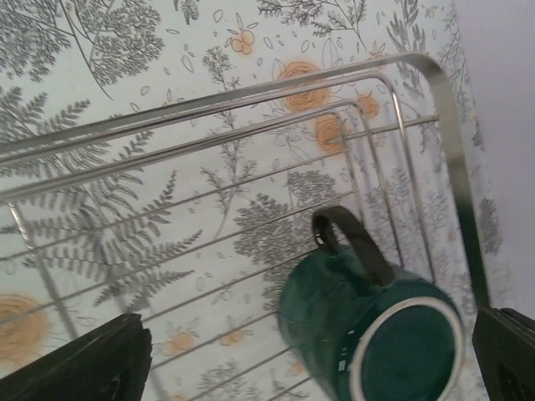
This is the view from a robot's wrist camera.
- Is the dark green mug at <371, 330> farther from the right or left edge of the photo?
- left
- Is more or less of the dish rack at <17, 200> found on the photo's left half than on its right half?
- more
